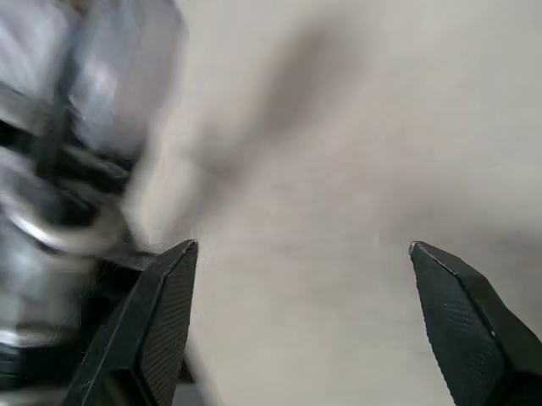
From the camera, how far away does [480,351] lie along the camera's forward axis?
2.66 inches

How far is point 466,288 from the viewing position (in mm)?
74

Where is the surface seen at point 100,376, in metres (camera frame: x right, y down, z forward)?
(-0.028, 0.030, 0.058)

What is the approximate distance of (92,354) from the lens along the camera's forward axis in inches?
2.44

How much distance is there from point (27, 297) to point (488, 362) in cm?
27.4

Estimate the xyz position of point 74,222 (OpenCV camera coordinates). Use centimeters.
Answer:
(-11.9, 1.2, 20.9)

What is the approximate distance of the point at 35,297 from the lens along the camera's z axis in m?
0.235

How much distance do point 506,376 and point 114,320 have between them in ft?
0.246

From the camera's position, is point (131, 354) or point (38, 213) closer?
point (131, 354)

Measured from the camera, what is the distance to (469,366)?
71 mm

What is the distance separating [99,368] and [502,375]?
73 millimetres

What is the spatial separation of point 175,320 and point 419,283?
0.069m

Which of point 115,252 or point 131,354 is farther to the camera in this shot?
point 115,252

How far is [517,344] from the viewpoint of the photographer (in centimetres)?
6.3

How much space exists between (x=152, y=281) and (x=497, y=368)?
72 millimetres

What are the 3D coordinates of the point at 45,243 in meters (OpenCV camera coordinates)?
(-0.139, 0.025, 0.210)

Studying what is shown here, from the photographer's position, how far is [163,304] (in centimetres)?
7.2

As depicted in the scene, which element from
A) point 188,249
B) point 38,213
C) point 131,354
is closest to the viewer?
point 131,354

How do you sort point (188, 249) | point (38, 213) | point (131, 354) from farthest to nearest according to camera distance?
point (38, 213), point (188, 249), point (131, 354)

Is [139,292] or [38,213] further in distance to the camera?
[38,213]

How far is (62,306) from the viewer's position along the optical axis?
0.245 meters

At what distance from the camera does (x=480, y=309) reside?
0.069 meters

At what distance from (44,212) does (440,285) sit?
0.722 feet
